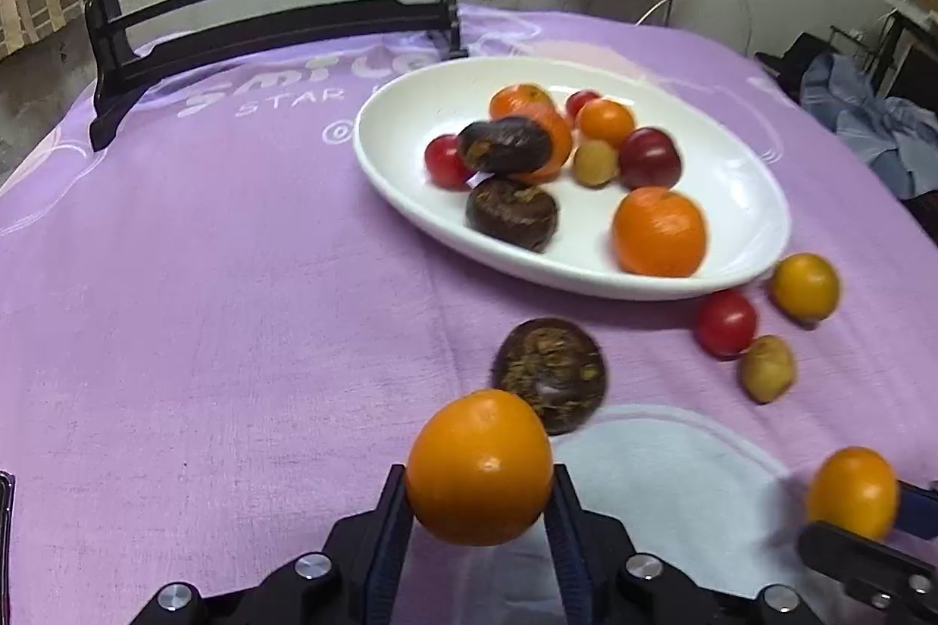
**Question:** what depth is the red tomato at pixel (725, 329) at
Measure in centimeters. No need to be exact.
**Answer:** 18cm

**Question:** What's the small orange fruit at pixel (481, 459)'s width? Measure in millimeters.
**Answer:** 34mm

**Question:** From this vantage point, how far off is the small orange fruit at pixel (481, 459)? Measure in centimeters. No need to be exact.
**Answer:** 10cm

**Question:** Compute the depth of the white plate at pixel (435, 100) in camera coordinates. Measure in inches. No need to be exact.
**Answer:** 11in

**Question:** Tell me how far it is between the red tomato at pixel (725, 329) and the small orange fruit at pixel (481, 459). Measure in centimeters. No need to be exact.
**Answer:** 14cm

